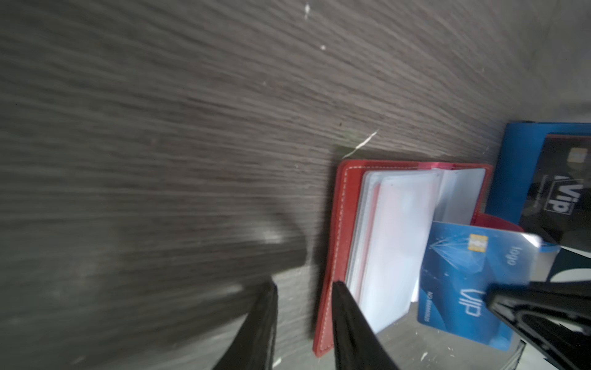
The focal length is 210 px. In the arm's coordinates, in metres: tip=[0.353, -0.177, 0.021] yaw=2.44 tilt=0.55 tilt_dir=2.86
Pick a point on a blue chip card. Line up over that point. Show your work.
Blue chip card: at (475, 257)
Where the gripper would land: (289, 286)
Error right in the picture ≈ 0.110 m
Error up in the picture ≈ -0.001 m
Picture right, in the arm's axes = (cos(yaw), sin(yaw)) = (cos(2.44), sin(2.44)) = (-0.764, 0.645)
Picture up, in the arm's axes = (-sin(yaw), cos(yaw)) = (-0.645, -0.764)
Move = error right × picture right + error up × picture up = 0.110 × (-0.764, 0.645) + (-0.001) × (-0.645, -0.764) = (-0.083, 0.072) m
Target = tip + move = (0.353, -0.177) + (-0.083, 0.072) = (0.270, -0.105) m
Length of the move = √((-0.083)² + 0.072²) = 0.110 m
Lined up before moving (within 0.02 m)? 0.110 ≥ 0.02, so no
